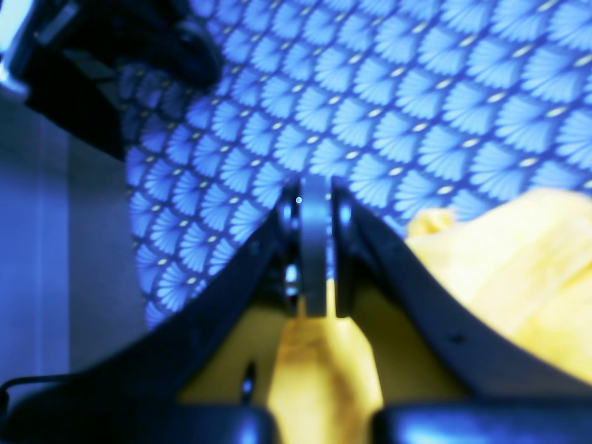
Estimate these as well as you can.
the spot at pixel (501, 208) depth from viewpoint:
152 millimeters.
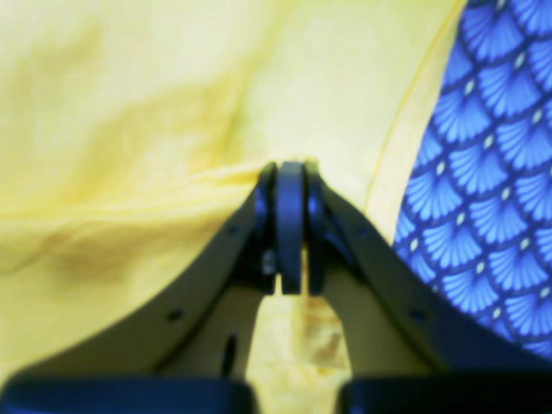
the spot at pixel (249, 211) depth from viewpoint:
93 millimeters.
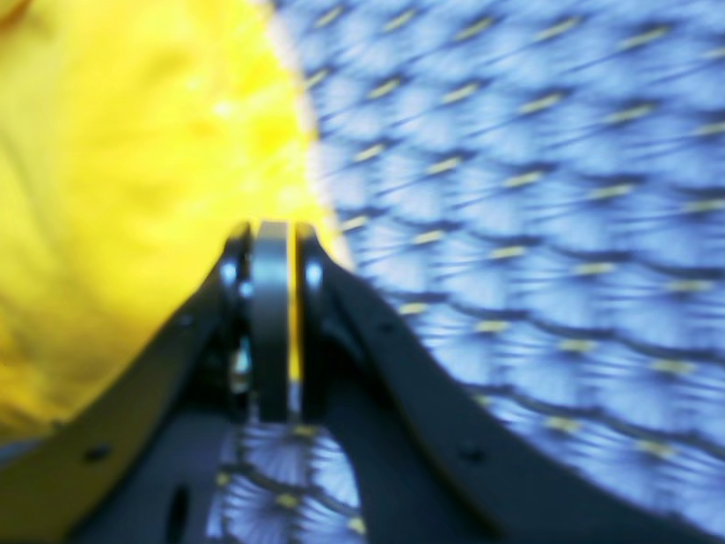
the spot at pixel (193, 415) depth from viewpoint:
70 millimeters.
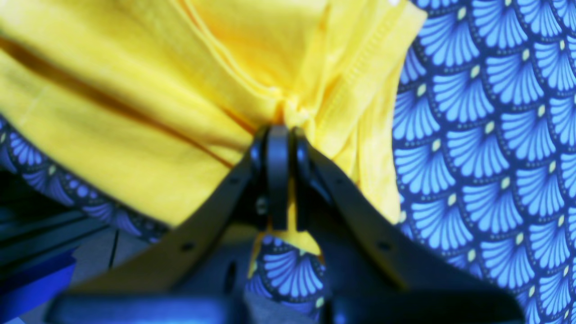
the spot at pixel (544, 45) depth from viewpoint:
120 millimeters.
